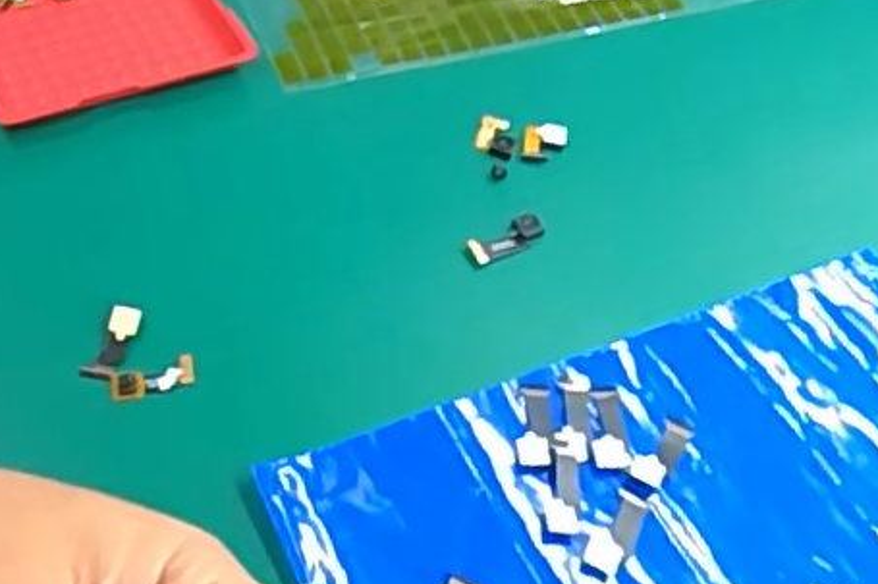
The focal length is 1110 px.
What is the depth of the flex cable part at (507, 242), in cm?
37.6
